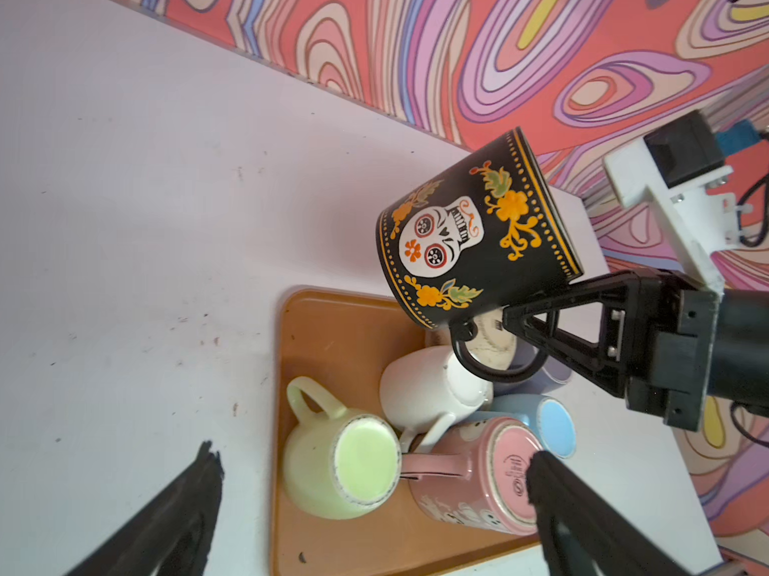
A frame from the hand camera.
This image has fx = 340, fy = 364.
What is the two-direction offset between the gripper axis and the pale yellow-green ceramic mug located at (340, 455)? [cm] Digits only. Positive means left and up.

[2.4, -12.1]

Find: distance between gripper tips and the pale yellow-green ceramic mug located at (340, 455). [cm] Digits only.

15.7

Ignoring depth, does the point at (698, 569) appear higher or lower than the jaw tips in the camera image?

lower

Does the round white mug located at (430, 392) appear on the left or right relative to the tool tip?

right

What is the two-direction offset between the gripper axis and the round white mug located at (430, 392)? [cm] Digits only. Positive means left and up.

[-5.4, -14.4]

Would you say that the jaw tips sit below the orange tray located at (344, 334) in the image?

yes

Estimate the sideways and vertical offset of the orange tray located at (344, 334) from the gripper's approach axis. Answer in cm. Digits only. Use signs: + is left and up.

[3.4, -13.8]

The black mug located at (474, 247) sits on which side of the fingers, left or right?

right

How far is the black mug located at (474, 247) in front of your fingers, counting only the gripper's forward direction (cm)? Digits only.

13.5

